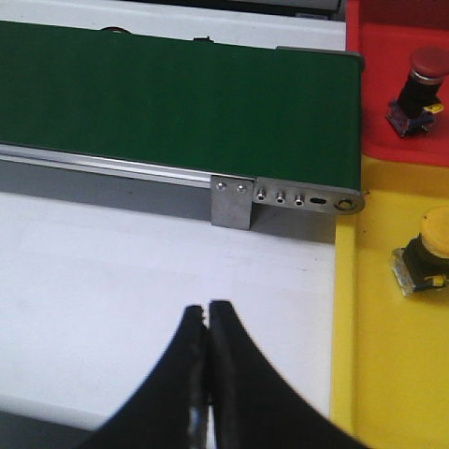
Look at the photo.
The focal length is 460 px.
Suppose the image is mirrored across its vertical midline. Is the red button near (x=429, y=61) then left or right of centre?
left
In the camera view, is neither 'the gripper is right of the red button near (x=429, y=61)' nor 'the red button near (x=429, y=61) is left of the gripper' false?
no
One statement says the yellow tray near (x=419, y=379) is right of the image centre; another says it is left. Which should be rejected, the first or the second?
the second
